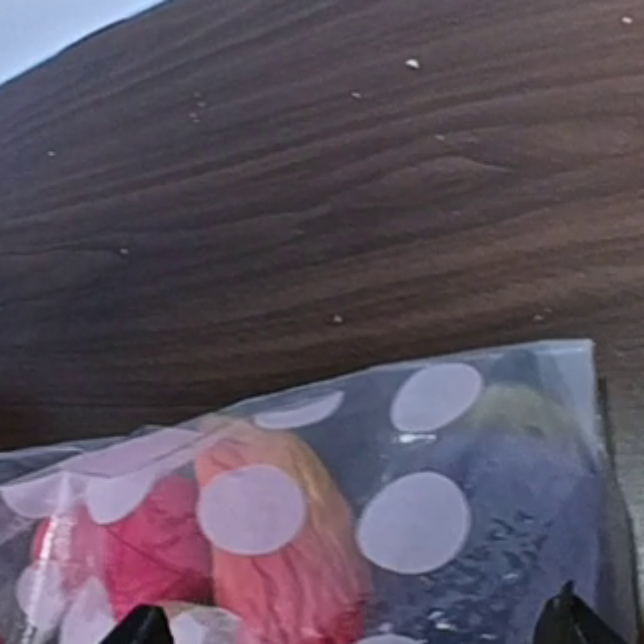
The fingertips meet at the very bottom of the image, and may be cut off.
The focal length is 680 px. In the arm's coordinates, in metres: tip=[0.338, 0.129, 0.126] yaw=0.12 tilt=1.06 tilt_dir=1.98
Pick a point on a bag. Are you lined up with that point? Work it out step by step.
Bag: pixel (353, 543)
Going straight down, the gripper lands at: (466, 641)
Gap right in the image ≈ -0.027 m
Gap up in the image ≈ 0.026 m
Image right, in the arm's axes = (cos(yaw), sin(yaw)) = (cos(0.12), sin(0.12)) = (0.993, 0.120)
Image up, in the arm's axes = (-sin(yaw), cos(yaw)) = (-0.120, 0.993)
Move = gap right · image right + gap up · image up = -0.027 · (0.993, 0.120) + 0.026 · (-0.120, 0.993) = (-0.030, 0.023) m
Goal = tip + move = (0.338, 0.129) + (-0.030, 0.023) = (0.308, 0.152) m
Distance to move = √((-0.030)² + 0.023²) = 0.038 m
Lined up (within 0.02 m)? 0.038 ≥ 0.02, so no
